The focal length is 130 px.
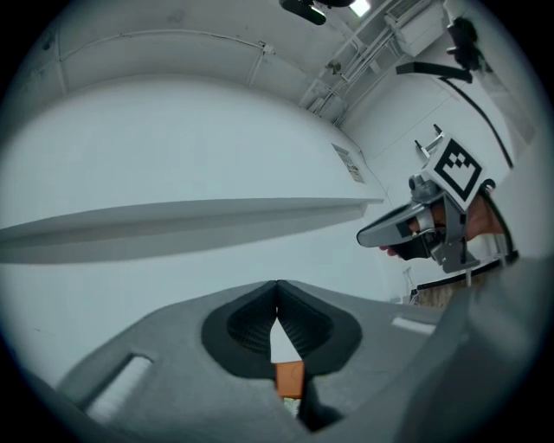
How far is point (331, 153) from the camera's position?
1.141 m

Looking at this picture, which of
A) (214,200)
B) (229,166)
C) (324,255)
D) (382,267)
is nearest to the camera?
(214,200)

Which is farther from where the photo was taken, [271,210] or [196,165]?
[271,210]

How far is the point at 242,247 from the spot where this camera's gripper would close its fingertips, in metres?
0.511

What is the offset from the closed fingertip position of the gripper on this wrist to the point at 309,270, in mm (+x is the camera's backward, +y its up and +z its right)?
(-587, -230, 171)

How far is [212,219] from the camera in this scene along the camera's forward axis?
56.9 cm

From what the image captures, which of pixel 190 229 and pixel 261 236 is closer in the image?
pixel 190 229

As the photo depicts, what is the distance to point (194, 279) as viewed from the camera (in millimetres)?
445

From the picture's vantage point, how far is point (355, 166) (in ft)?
4.432

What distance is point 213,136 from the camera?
22.54 inches

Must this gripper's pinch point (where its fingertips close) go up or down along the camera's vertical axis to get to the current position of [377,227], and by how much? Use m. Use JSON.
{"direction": "up", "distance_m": 0.044}

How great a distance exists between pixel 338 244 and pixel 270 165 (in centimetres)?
70.0

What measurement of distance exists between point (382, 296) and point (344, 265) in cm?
65.2

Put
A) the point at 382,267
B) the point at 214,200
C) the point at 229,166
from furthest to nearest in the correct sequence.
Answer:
1. the point at 382,267
2. the point at 229,166
3. the point at 214,200

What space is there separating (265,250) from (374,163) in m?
1.947

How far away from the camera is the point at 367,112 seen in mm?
1450

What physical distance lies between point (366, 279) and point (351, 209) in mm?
645

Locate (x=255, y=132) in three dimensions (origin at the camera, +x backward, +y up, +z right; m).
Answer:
(-0.733, 0.556, -0.138)

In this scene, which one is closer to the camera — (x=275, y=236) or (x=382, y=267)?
(x=275, y=236)

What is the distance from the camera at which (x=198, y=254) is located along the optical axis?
19.21 inches

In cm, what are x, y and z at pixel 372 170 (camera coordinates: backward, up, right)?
(-155.8, 70.6, 135.6)

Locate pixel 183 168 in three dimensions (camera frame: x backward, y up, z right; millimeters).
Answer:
(-443, 212, -384)

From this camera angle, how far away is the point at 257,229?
2.148 feet

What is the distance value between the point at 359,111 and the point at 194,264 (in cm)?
278.5

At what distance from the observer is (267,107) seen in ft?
3.209

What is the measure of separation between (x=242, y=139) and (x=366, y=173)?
157.2 cm

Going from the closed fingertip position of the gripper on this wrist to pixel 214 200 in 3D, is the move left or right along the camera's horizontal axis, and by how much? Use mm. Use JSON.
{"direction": "left", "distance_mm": 249}
